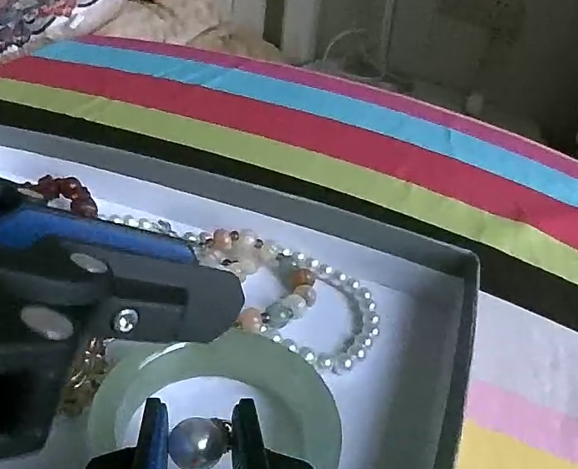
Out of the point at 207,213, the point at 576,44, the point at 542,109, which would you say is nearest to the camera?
the point at 207,213

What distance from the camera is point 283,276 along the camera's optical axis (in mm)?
228

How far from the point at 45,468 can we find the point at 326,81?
1.420 feet

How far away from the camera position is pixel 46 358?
5.5 cm

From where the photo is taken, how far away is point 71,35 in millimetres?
830

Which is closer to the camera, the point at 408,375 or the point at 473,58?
the point at 408,375

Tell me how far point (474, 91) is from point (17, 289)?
1.122 meters

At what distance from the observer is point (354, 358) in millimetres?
191

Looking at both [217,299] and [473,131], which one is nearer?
[217,299]

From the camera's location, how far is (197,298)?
11.3cm

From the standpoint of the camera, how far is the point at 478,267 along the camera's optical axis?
0.206 metres

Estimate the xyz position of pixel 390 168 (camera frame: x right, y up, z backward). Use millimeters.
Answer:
(70, 46, -349)

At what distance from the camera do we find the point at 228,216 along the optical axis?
0.245 m

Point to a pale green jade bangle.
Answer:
(302, 400)

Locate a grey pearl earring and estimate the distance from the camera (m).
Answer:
[197, 447], 0.111 m

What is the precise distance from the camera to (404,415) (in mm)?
175

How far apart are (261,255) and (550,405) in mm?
145

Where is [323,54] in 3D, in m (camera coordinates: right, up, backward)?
(0.088, 0.409, -1.127)

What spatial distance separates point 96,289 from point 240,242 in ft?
0.491
